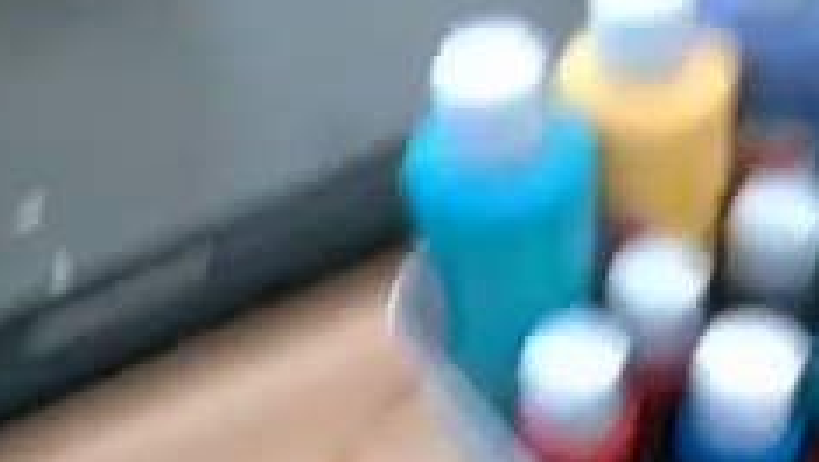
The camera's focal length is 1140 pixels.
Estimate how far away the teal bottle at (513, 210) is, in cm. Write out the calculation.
True size ≈ 4.7 cm
Edges: (418, 237), (593, 189)
Size in pixels = √((593 - 418)² + (237 - 189)²) = 181 px
Depth = focal length × true size / size in pixels = 1140 × 4.7 / 181 = 29.6 cm
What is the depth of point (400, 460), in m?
0.408
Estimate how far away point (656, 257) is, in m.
0.314
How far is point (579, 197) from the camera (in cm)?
29.1
